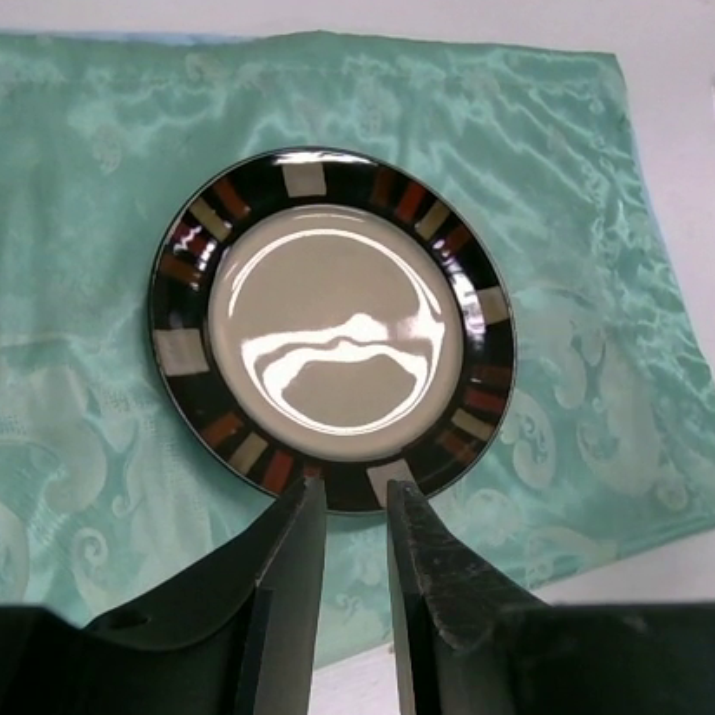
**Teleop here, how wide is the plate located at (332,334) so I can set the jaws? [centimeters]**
22.1 centimeters.

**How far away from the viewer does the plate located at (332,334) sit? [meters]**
0.404 meters.

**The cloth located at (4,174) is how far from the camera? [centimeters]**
35.9 centimeters.

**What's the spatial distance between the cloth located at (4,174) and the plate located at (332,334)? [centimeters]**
19.5 centimeters.

